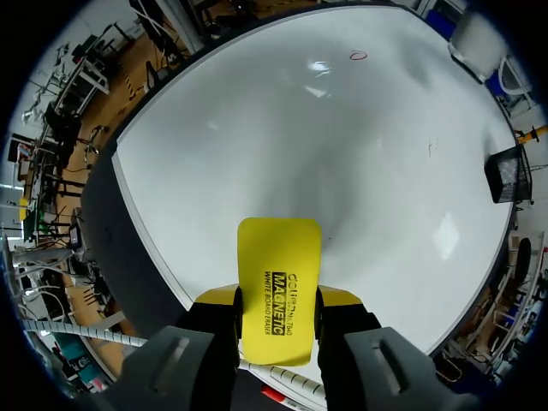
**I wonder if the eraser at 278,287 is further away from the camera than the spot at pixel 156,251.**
Nope.

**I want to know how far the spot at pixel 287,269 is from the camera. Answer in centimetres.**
9.3

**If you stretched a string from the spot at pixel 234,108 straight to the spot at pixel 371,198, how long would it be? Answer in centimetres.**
17.3

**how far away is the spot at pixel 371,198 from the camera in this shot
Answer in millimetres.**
159

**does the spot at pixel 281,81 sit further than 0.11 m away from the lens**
Yep.

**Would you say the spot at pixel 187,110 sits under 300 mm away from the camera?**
Yep.

